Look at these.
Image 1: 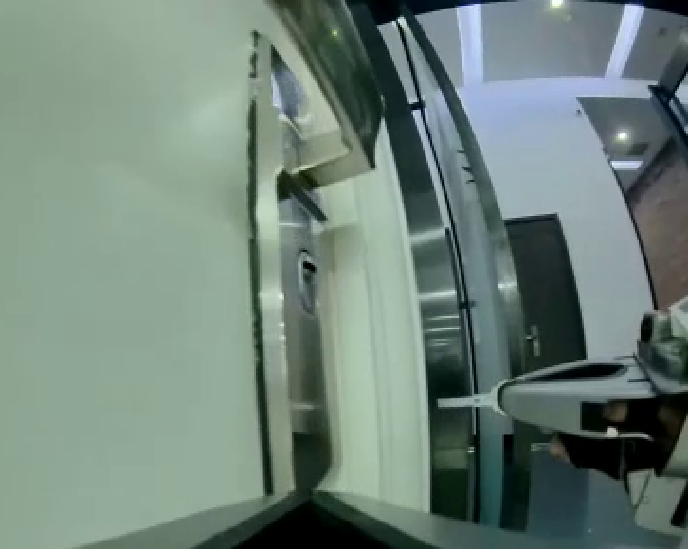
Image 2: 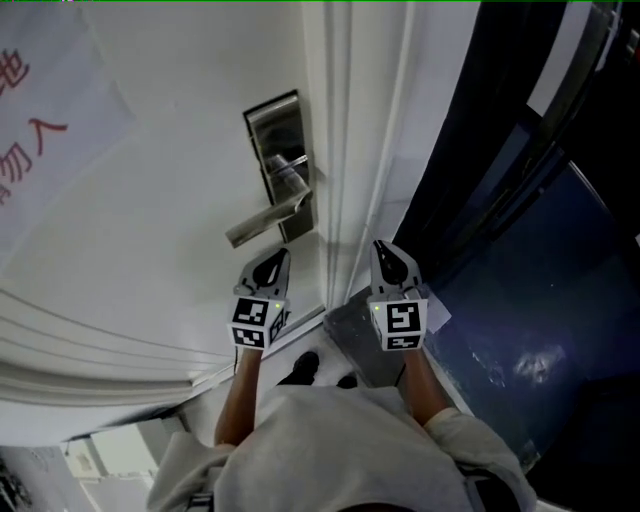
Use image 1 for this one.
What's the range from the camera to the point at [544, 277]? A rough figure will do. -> 104 inches
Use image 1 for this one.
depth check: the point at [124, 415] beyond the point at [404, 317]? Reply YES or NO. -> NO
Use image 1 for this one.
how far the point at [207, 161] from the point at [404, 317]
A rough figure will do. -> 8 inches
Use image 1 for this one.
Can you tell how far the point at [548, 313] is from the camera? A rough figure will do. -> 100 inches
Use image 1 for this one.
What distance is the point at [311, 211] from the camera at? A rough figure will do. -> 7 inches
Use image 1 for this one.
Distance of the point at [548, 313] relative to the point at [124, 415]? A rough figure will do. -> 127 inches
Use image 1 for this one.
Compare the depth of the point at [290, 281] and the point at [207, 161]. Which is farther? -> the point at [290, 281]
